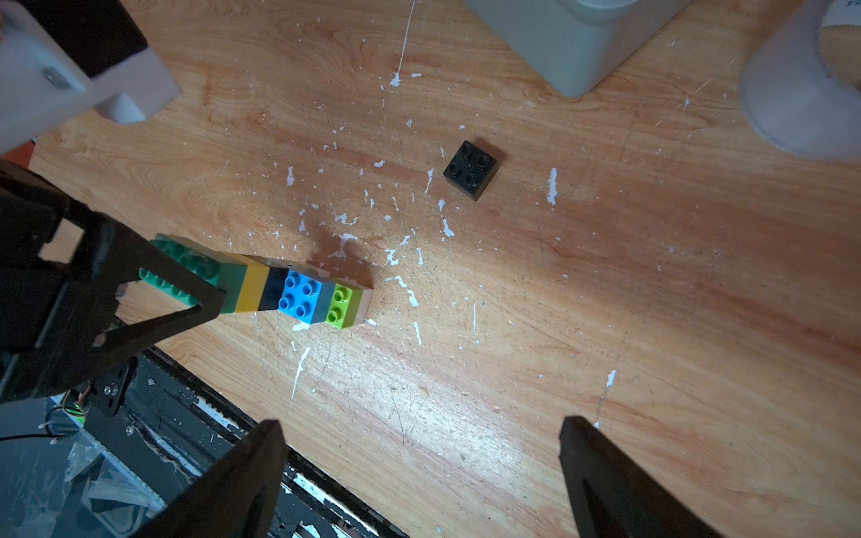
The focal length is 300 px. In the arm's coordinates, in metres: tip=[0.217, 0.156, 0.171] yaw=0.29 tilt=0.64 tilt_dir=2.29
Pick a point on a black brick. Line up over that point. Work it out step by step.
Black brick: at (471, 170)
Going straight down, the gripper lands at: (480, 351)
Gap right in the picture ≈ -0.003 m
Gap up in the picture ≈ 0.134 m
Picture right, in the arm's axes = (cos(yaw), sin(yaw)) = (cos(0.29), sin(0.29)) = (0.958, 0.286)
Picture up, in the arm's axes = (-sin(yaw), cos(yaw)) = (-0.286, 0.958)
Move = gap right × picture right + gap up × picture up = -0.003 × (0.958, 0.286) + 0.134 × (-0.286, 0.958) = (-0.041, 0.128) m
New position = tip + move = (0.217, 0.156) + (-0.041, 0.128) = (0.176, 0.284) m
Distance to move = √((-0.041)² + 0.128²) = 0.134 m
Lined up before the move (within 0.02 m)? 0.134 ≥ 0.02, so no
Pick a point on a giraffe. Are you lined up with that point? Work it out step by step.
Giraffe: at (298, 294)
Going straight down, the gripper lands at: (480, 351)
Gap right in the picture ≈ -0.132 m
Gap up in the picture ≈ 0.041 m
Picture right, in the arm's axes = (cos(yaw), sin(yaw)) = (cos(0.29), sin(0.29)) = (0.958, 0.286)
Picture up, in the arm's axes = (-sin(yaw), cos(yaw)) = (-0.286, 0.958)
Move = gap right × picture right + gap up × picture up = -0.132 × (0.958, 0.286) + 0.041 × (-0.286, 0.958) = (-0.138, 0.002) m
New position = tip + move = (0.217, 0.156) + (-0.138, 0.002) = (0.079, 0.158) m
Distance to move = √((-0.138)² + 0.002²) = 0.138 m
Lined up (within 0.02 m)? 0.138 ≥ 0.02, so no
